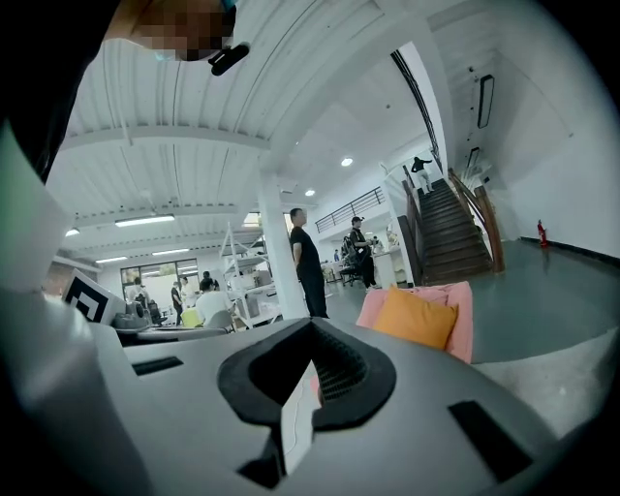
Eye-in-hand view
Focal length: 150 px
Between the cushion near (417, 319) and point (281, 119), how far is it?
2.27 m
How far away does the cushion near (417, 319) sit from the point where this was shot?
0.56 m
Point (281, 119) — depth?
1.44 m
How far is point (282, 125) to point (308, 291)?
2.08 m
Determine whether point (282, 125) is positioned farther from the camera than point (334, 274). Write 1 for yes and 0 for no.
0
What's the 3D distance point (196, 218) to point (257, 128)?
3.02 m
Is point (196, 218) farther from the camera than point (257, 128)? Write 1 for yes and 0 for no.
1
